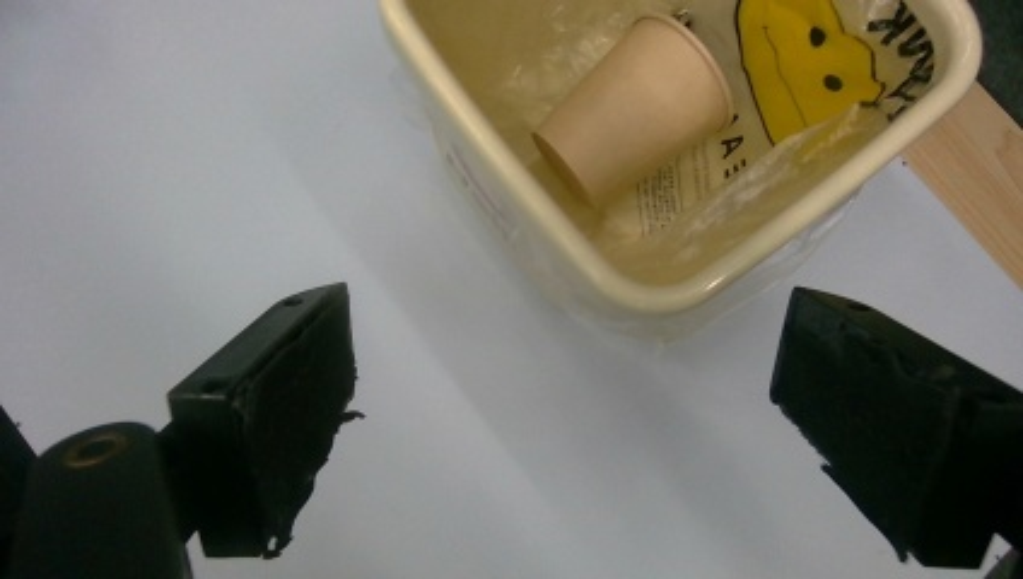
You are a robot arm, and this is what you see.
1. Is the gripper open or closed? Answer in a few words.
It is open.
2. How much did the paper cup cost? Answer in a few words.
Can't tell from the photo.
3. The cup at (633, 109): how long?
8.3 cm
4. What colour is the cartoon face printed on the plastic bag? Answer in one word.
Yellow
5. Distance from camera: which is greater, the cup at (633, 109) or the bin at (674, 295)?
The cup
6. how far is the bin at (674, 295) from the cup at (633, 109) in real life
12.6 cm
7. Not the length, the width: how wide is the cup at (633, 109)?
5.7 cm
